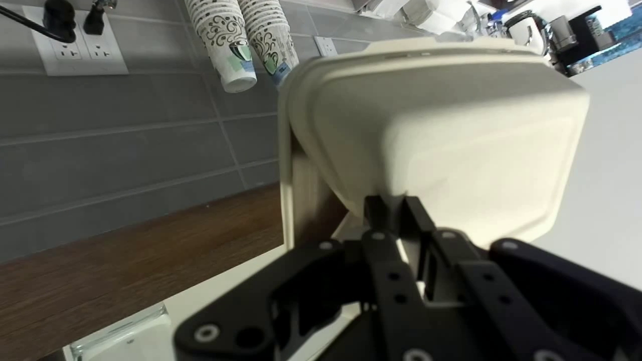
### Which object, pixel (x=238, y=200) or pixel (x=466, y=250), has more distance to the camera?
pixel (x=238, y=200)

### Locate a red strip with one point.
Not in frame.

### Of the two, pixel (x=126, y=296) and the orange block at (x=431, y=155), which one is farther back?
Not in the image.

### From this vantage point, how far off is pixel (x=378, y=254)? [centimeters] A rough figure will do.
11

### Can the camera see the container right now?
Yes.

